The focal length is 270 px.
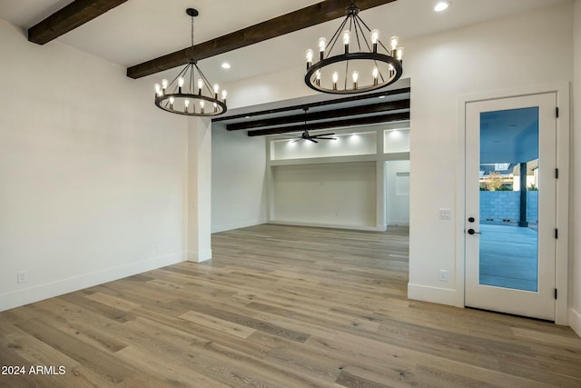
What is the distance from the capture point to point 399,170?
10.4 m

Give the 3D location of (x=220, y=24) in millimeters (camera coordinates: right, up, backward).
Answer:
(-868, 2084, -3342)

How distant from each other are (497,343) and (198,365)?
2.74 meters

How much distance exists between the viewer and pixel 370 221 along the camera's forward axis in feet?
30.9

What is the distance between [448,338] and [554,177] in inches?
82.2

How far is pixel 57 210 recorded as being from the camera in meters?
3.66

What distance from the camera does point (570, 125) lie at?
286 cm

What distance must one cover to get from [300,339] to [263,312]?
2.38 ft

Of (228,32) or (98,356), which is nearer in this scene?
(98,356)

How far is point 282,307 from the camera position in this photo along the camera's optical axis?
3.36 metres

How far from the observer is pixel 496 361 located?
2.29 m

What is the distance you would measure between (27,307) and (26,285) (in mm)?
280

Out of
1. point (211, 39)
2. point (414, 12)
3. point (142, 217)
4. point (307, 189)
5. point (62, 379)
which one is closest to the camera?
point (62, 379)

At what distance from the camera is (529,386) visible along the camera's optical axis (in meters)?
1.99

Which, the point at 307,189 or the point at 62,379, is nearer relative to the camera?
the point at 62,379

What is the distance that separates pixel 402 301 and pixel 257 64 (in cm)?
408

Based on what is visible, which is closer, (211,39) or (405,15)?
(405,15)

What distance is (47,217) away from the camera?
356cm

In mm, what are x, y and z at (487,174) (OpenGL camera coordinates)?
(2392, 232, -3295)

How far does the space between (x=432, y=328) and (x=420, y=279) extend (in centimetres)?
82

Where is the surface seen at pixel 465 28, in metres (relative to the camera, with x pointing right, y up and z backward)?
(2.12, 2.00, -3.28)

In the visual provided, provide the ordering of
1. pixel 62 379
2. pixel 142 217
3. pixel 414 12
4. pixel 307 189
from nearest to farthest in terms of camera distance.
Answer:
pixel 62 379, pixel 414 12, pixel 142 217, pixel 307 189

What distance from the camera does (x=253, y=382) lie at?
6.71 feet
